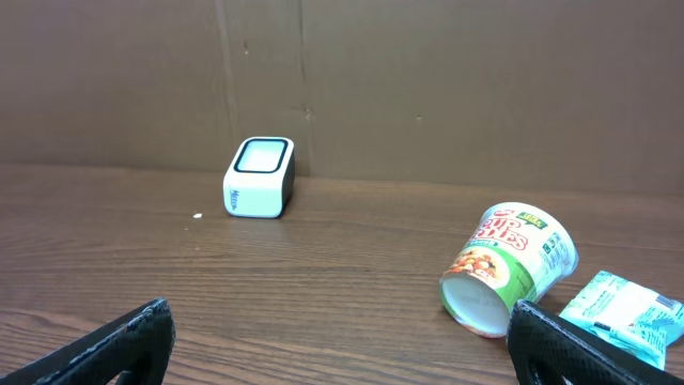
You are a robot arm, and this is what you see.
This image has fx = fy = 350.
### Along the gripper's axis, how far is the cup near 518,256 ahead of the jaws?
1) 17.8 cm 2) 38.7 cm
1

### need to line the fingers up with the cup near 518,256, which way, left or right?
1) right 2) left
1

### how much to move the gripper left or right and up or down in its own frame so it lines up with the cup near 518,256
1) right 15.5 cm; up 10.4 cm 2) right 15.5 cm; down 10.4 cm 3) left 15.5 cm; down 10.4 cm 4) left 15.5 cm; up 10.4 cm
2

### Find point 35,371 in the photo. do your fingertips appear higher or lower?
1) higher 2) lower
1

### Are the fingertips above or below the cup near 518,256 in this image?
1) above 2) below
2

